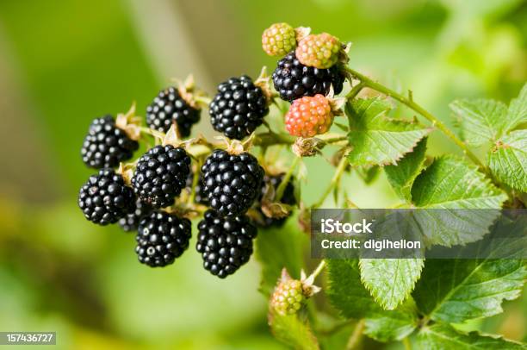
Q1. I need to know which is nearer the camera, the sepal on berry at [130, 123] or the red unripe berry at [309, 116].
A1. red unripe berry

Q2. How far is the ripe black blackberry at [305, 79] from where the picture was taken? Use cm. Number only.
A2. 26.9

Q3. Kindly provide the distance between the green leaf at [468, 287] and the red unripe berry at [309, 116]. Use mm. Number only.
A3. 78

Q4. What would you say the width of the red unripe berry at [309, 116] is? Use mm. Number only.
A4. 14

